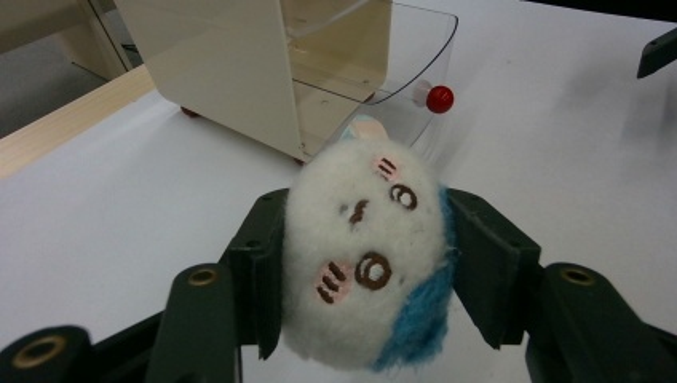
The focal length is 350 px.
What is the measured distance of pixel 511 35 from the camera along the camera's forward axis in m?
0.387

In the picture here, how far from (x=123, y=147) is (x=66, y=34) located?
1.851 meters

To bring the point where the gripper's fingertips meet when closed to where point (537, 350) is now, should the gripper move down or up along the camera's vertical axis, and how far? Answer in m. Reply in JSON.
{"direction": "down", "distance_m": 0.023}

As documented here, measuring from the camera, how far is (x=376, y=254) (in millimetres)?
78

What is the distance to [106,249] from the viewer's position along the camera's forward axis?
0.730 ft

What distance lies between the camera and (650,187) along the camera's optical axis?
243mm

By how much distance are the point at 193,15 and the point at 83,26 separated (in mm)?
1677

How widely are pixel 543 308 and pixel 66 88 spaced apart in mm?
2073

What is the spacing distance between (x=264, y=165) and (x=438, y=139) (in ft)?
0.467

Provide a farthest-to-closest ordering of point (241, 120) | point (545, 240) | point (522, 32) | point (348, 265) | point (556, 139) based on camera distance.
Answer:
point (522, 32) → point (556, 139) → point (241, 120) → point (545, 240) → point (348, 265)

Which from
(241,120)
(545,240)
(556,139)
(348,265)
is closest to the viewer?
(348,265)

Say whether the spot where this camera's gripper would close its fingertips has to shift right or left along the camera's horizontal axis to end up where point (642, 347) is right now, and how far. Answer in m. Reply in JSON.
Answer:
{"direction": "right", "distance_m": 0.034}

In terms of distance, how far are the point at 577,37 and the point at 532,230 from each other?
28.3 centimetres

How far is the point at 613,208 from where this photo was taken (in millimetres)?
233

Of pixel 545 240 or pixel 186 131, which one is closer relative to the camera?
pixel 545 240

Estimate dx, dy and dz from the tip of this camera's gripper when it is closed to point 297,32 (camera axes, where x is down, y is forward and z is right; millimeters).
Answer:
(-88, 61, -30)

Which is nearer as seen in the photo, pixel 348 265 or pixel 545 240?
pixel 348 265

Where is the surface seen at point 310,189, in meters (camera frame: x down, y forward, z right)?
(-0.001, 0.086, -0.007)

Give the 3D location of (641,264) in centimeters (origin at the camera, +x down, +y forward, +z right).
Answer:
(4.3, 20.6, 18.1)

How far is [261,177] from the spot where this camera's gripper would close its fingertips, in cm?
16.2

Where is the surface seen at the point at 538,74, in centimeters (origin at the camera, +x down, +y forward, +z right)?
(-11.5, 33.6, 19.6)

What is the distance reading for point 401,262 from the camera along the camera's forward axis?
7.8 centimetres

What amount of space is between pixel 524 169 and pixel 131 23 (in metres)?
0.305

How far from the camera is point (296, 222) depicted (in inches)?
3.28

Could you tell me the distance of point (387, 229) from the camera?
0.079 metres

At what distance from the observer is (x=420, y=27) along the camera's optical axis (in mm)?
255

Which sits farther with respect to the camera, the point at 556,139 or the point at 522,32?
the point at 522,32
